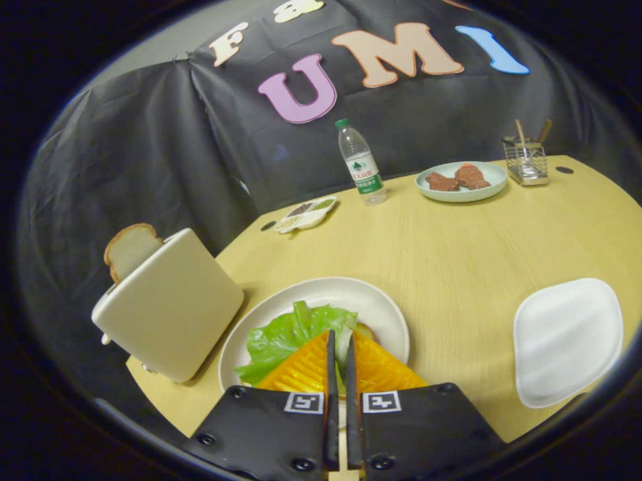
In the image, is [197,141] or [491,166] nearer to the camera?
[491,166]

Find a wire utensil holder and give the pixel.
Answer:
[525, 160]

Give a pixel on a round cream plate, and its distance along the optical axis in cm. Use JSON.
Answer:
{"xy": [379, 304], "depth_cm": 21.6}

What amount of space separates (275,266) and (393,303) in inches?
11.93

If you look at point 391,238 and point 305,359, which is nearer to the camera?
point 305,359

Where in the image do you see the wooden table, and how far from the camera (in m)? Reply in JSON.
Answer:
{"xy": [445, 254], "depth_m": 0.263}

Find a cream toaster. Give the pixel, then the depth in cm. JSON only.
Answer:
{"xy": [171, 314], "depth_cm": 22.7}

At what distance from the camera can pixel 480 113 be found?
446mm

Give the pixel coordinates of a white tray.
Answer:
(569, 341)

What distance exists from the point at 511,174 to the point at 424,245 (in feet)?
1.069

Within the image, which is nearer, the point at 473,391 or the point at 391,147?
the point at 473,391

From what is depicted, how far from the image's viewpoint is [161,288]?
22.3 cm

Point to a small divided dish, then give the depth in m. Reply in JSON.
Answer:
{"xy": [306, 214], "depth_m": 0.596}

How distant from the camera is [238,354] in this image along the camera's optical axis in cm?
21.9

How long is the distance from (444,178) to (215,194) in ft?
2.787

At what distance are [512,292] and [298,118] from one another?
0.874 m

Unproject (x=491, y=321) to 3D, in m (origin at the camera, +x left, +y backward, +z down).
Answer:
(-0.160, -0.149, 0.088)

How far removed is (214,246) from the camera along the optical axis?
0.855m

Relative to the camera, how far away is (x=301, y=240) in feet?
1.647

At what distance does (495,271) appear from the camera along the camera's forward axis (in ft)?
0.638

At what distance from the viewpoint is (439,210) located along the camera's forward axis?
14.46 inches

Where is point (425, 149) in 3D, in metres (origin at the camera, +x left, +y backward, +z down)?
(-0.345, -0.627, -0.361)

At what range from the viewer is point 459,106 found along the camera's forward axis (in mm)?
468
